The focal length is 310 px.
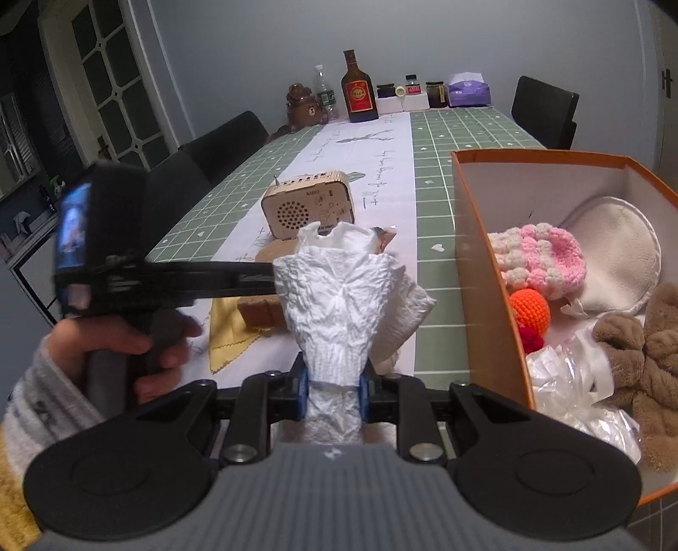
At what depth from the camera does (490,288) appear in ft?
0.483

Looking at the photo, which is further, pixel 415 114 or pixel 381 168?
pixel 415 114

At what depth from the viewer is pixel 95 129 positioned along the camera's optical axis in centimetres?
132.4

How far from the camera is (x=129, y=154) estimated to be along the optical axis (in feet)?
4.697

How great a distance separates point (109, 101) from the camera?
1.207 m

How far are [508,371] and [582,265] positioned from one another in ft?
0.556

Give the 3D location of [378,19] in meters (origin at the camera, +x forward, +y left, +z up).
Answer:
(0.793, -0.149, 0.907)

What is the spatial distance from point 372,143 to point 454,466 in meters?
0.748

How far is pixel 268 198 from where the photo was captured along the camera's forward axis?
38.5 cm

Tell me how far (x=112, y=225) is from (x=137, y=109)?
1.695m

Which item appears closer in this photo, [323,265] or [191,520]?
[191,520]

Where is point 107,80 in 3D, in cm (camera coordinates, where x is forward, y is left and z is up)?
(111.9, 124.3, 112.3)

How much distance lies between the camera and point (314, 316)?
119 millimetres

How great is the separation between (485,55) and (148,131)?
5.233ft

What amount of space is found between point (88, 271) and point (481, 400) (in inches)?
6.55

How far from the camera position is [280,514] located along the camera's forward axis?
0.041m

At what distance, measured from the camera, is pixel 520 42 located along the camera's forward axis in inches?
28.07

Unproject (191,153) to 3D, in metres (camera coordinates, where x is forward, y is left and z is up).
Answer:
(0.713, 0.371, 0.342)

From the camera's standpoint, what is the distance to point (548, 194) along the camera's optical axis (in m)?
0.259

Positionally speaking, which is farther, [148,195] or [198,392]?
[148,195]

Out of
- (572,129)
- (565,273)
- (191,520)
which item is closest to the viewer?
(191,520)

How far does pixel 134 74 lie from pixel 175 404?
1791mm

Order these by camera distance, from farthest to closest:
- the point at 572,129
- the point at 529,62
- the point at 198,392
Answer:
the point at 529,62 > the point at 572,129 > the point at 198,392
